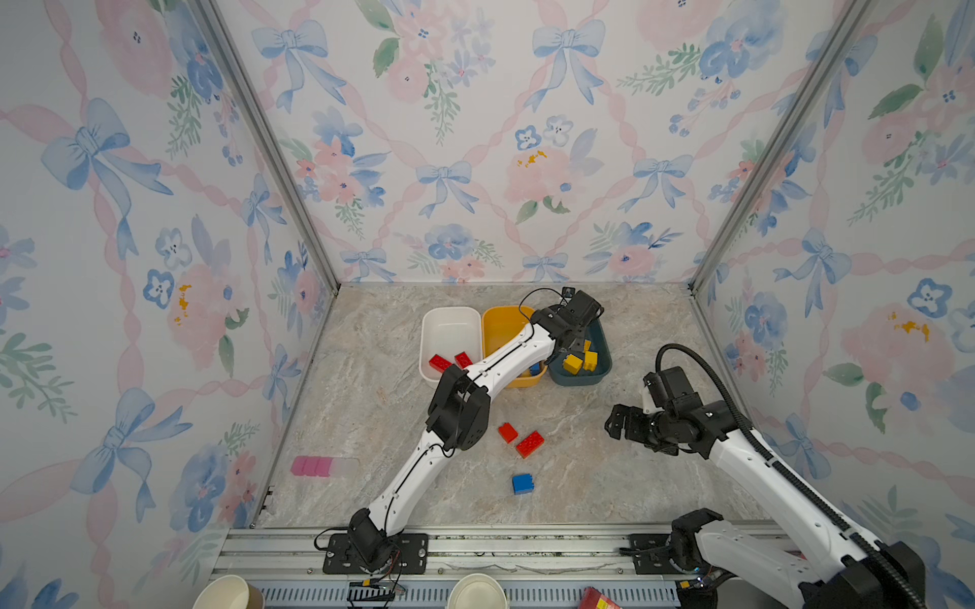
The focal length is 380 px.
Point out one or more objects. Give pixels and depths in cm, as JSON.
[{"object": "blue lego brick", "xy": [524, 483], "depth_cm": 84.4}, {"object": "small red lego brick", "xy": [509, 433], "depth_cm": 91.3}, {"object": "yellow lego brick cube", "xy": [573, 364], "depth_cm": 101.2}]
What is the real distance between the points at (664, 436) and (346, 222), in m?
0.968
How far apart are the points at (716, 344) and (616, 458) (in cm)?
52.7
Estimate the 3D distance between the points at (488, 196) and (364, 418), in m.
0.665
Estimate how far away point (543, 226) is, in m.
1.104
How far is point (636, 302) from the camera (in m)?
1.193
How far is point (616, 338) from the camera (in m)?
1.106
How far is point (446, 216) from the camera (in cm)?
107.4
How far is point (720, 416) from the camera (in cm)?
56.0
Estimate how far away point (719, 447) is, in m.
0.535
